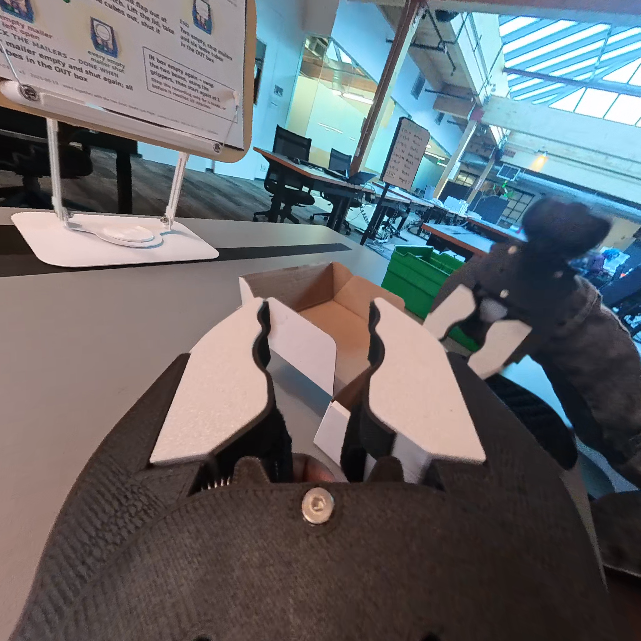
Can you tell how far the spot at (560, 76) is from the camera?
466.1cm.

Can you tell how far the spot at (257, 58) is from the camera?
425.4cm.

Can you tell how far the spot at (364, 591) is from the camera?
4.0cm.

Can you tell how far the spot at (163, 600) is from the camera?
3.9cm.

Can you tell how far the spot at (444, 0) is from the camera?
333.2cm.

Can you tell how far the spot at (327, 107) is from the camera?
497.4cm.

